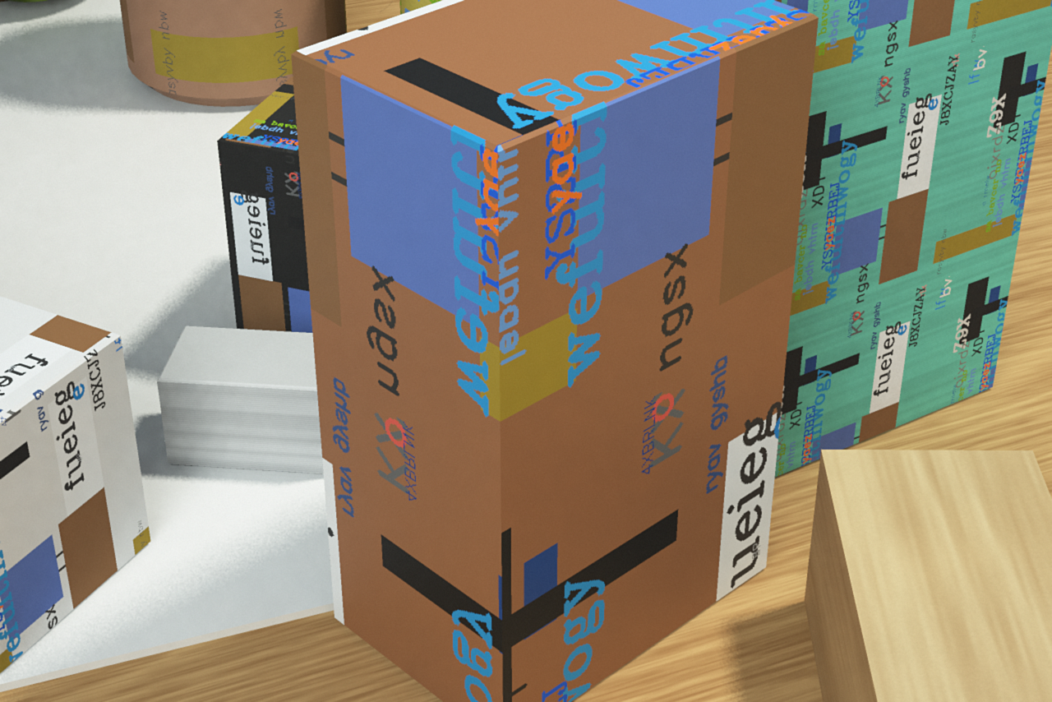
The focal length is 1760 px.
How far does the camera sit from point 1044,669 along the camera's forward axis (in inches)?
13.91

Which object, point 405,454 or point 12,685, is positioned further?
point 12,685

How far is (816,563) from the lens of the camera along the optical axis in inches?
16.63

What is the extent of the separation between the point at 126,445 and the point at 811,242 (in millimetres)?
179

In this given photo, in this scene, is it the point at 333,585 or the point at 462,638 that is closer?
the point at 462,638

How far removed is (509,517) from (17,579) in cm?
12.6

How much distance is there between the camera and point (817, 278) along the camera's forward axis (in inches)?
17.89

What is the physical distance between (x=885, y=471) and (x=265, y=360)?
0.560 feet

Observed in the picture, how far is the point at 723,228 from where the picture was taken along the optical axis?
1.237 feet

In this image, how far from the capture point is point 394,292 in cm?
36.0

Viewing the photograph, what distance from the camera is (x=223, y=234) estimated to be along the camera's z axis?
0.60 meters

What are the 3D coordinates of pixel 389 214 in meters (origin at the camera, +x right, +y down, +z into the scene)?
(-0.027, -0.027, 0.350)

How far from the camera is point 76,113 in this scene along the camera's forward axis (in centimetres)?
67.7

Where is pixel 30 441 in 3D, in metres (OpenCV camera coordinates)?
(-0.113, 0.021, 0.403)

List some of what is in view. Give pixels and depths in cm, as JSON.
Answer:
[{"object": "block", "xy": [242, 400], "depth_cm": 47.1}]

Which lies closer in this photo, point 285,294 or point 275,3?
point 285,294

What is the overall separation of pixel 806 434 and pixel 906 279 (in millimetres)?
50

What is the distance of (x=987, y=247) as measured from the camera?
488 millimetres
